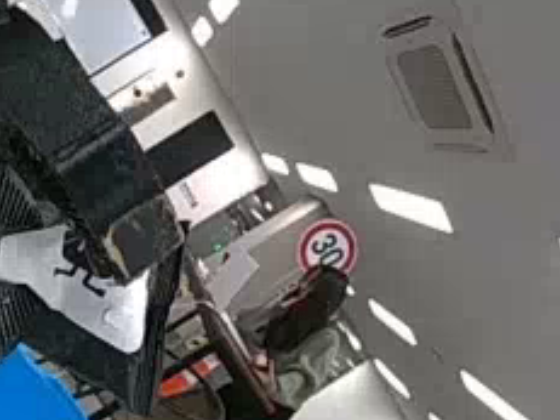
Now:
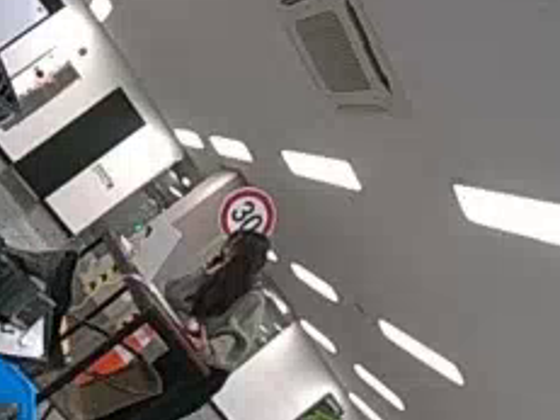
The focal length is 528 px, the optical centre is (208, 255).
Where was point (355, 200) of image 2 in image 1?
[446, 242]
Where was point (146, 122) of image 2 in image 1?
[235, 145]
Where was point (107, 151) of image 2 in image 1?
[195, 170]
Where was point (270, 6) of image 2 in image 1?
[371, 38]
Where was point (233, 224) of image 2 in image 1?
[313, 257]
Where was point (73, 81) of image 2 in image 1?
[169, 101]
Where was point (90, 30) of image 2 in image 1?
[189, 54]
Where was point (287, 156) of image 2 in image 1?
[375, 190]
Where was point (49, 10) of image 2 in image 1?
[152, 34]
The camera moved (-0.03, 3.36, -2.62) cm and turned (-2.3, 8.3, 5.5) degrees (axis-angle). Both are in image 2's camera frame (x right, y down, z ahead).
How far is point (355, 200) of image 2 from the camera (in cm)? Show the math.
Match in image 1: (446, 242)
Lens distortion: small
Corrected for the turn = (446, 242) rotated by (2.3, -8.3, -5.5) degrees = (356, 204)
Parallax in y = 204 − 200 = 4 px, too small to triangulate
Estimated depth ≈ 419.4 cm
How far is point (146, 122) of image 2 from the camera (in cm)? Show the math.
Match in image 1: (235, 145)
Lens distortion: small
Corrected for the turn = (235, 145) rotated by (2.3, -8.3, -5.5) degrees = (146, 124)
Parallax in y = 124 − 122 = 2 px, too small to triangulate
Estimated depth ≈ 732.9 cm
